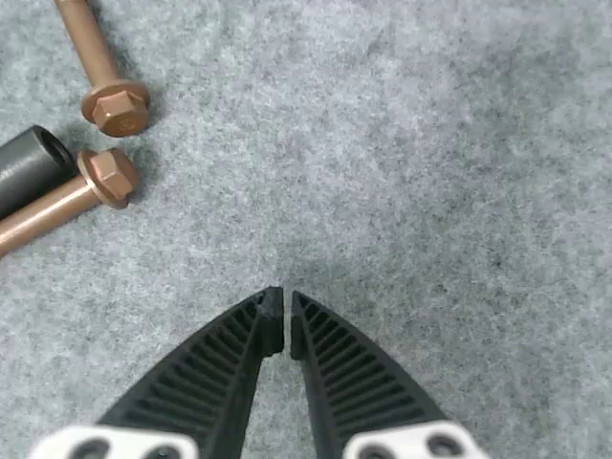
(1) Does the surface at 132,431 sit beyond the 20 centimetres mark from the camera?
Solution: nope
(2) Please report how much more distance separates the camera from the surface at 182,142 than from the surface at 256,357.
Solution: 3.3 centimetres
(3) How far does the surface at 268,417 lie from the point of view of this shot?
Solution: 13.6 centimetres
(4) Quick one: depth of the surface at 477,25?
Solution: 15.1 centimetres
(5) Tell me if the surface at 293,121 is nearer to the camera than 12 centimetres.
Solution: nope
